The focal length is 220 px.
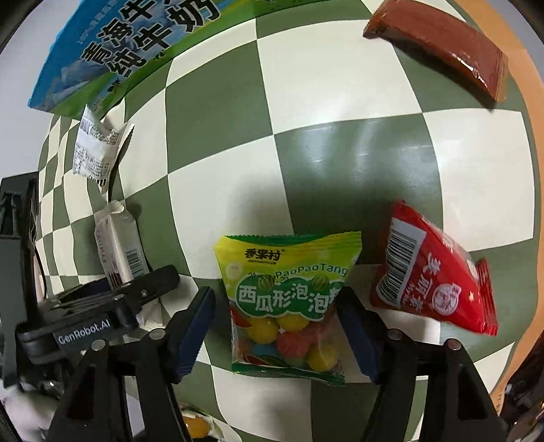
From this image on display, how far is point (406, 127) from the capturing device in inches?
3.83

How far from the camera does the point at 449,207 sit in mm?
91

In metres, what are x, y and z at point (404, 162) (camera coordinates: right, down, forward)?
(0.071, -0.032, 0.100)

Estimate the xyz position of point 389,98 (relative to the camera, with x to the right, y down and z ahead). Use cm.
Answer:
(6.5, -7.0, 9.7)

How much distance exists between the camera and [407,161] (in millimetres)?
100

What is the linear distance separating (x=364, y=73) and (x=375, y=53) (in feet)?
0.063

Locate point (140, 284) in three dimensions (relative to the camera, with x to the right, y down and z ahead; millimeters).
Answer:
(-101, 48, 143)

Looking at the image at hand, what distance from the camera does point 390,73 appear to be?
0.094m

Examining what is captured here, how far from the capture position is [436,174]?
0.309 feet

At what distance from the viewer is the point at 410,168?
99 millimetres

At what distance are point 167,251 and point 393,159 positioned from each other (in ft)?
0.557

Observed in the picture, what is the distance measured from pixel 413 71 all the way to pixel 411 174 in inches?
2.57

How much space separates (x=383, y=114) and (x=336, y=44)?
5.6 centimetres

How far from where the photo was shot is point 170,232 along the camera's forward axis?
15.6 cm

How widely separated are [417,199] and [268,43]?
0.139 m

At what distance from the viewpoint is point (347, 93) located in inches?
4.14

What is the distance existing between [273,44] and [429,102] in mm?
107

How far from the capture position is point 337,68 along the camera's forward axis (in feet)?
0.343
